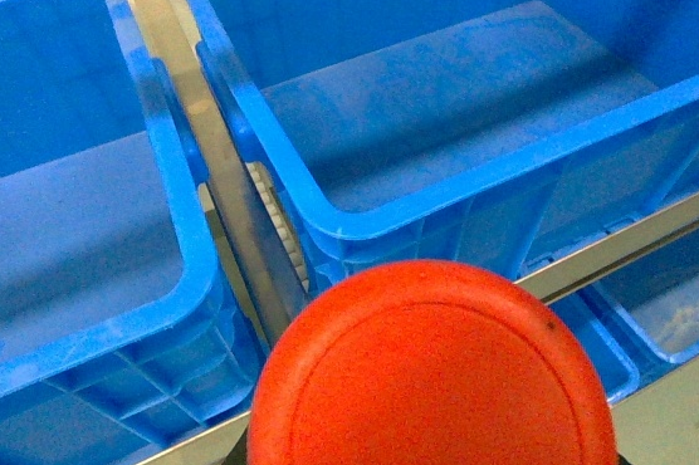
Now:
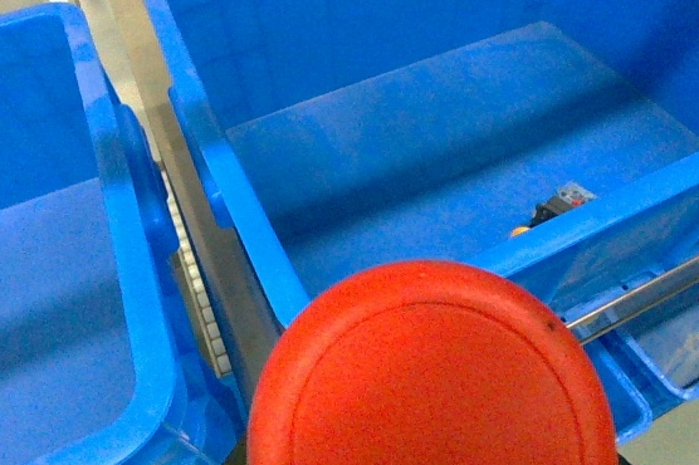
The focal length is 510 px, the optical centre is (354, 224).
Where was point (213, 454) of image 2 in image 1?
[240, 361]
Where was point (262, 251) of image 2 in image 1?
[287, 167]
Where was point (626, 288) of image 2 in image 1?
[608, 233]
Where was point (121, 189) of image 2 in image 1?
[161, 121]
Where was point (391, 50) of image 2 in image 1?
[394, 25]
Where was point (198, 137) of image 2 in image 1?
[228, 81]
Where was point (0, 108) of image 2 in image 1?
[38, 69]
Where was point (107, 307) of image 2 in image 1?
[134, 252]
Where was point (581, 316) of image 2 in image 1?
[566, 255]
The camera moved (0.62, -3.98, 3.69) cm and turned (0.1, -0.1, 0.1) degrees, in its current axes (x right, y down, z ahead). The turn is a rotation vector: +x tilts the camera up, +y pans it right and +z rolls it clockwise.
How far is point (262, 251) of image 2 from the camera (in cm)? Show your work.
Match in image 1: (287, 167)
Lens distortion: small
With the camera's turn undone = (287, 167) rotated by (-0.1, 0.1, -0.1) degrees = (288, 168)
Disparity in y = 168 - 251 = -83 px
Pixels from centre = 168 - 224 = -56 px
Depth = (focal length * move down - pixels from centre * move ahead) / disparity = (510 * (-3.98) - (-56) * 3.69) / (-83) = (-2029.8 - (-206.64)) / (-83) = -1823.16 / (-83) = 22.0 cm
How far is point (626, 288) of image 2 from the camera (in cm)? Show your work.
Match in image 1: (608, 233)
Lens distortion: small
With the camera's turn undone = (608, 233) rotated by (-0.1, 0.1, -0.1) degrees = (609, 233)
Disparity in y = 233 - 288 = -55 px
Pixels from centre = 233 - 224 = 9 px
Depth = (focal length * move down - pixels from centre * move ahead) / disparity = (510 * (-3.98) - 9 * 3.69) / (-55) = (-2029.8 - 33.21) / (-55) = -2063.01 / (-55) = 37.5 cm
